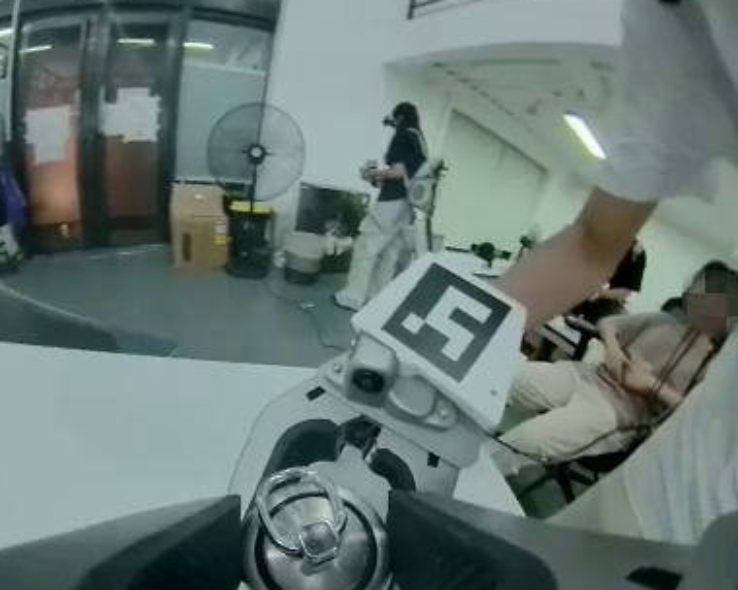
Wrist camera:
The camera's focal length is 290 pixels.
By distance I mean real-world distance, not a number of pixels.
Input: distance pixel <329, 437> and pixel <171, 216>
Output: Roughly 2.68 m
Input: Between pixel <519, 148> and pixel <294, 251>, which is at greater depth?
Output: Pixel <519, 148>
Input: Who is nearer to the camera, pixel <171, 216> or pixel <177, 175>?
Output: Pixel <171, 216>
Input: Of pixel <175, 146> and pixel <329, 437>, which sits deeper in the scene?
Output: Pixel <175, 146>
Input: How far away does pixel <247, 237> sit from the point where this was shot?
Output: Roughly 2.66 m
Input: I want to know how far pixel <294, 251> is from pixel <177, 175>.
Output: Roughly 1.51 m
